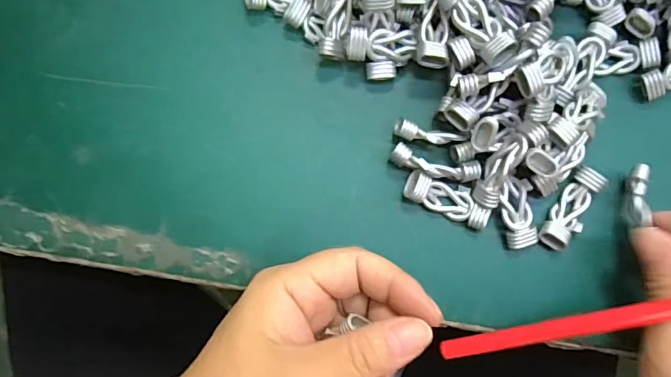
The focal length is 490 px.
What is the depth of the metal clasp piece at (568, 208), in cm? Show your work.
Opposite edges: (593, 169), (550, 249)
Physical size ≈ 4.7 cm
Size in the image = √((593 - 550)² + (249 - 169)²) = 91 px
Distance from the camera = focal length · physical size / size in the image = 490 · 4.7 / 91 = 25.3 cm
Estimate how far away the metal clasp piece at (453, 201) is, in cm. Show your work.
Opposite edges: (405, 184), (490, 217)
Physical size ≈ 4.6 cm
Size in the image = √((490 - 405)² + (217 - 184)²) = 91 px
Distance from the camera = focal length · physical size / size in the image = 490 · 4.6 / 91 = 24.8 cm
